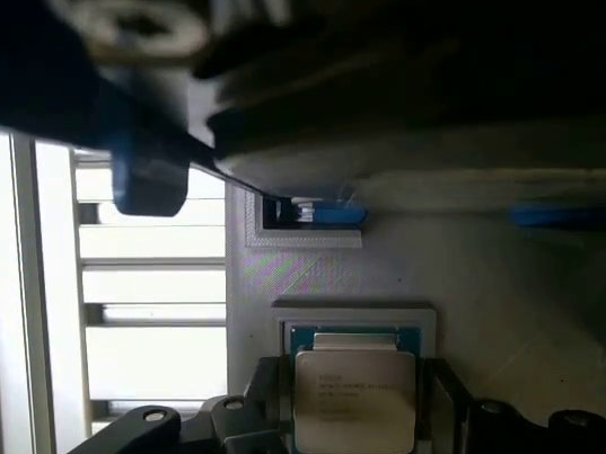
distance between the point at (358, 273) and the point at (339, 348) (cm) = 2.8
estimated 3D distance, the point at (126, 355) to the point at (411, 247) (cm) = 11.9
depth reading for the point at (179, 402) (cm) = 17.6
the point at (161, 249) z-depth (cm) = 17.4
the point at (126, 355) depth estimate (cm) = 17.7
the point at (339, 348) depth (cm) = 14.8
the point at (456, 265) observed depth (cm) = 15.8
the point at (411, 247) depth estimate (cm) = 15.9
